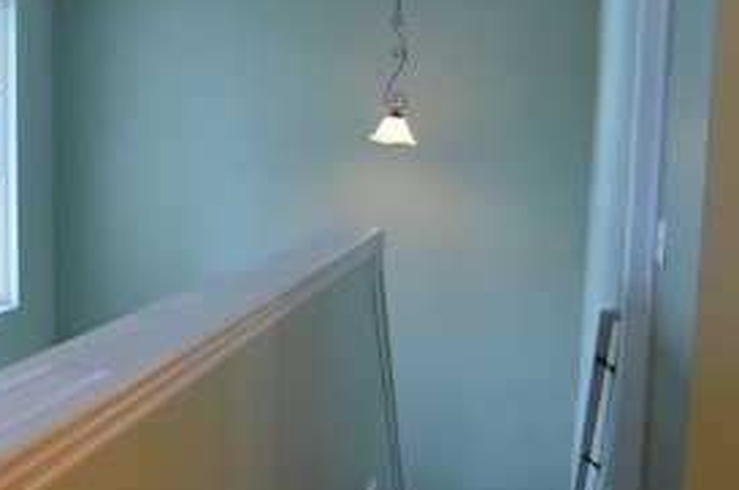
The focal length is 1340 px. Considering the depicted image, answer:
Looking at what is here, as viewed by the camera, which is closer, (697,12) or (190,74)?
(697,12)

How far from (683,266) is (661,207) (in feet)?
1.60

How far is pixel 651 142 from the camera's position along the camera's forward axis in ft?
13.1

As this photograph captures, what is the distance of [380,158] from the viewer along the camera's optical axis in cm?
679

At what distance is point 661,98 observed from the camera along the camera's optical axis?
3665 millimetres

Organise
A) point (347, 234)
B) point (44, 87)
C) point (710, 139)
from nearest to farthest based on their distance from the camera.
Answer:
1. point (710, 139)
2. point (347, 234)
3. point (44, 87)

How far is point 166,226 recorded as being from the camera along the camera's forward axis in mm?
6851

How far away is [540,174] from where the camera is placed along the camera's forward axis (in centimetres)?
670

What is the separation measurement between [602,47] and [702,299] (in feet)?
12.4

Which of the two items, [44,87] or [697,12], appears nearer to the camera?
[697,12]

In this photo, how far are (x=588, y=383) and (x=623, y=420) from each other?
1270mm

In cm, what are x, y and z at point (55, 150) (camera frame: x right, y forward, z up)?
(-158, 685, 47)

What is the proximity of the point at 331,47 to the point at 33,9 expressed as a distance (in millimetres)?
1431

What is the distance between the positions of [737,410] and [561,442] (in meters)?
4.11

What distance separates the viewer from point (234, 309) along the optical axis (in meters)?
2.32

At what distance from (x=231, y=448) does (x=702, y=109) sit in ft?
3.94

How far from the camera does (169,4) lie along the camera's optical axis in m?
6.76

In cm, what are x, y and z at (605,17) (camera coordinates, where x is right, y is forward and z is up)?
(108, 624, 104)

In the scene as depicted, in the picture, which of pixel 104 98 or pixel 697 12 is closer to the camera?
pixel 697 12

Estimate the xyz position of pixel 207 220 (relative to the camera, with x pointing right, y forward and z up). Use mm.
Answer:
(-819, 6837, 119)

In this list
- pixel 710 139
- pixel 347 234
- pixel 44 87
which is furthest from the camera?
pixel 44 87

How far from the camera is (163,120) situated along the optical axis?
6.82 metres

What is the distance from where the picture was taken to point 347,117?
680 centimetres
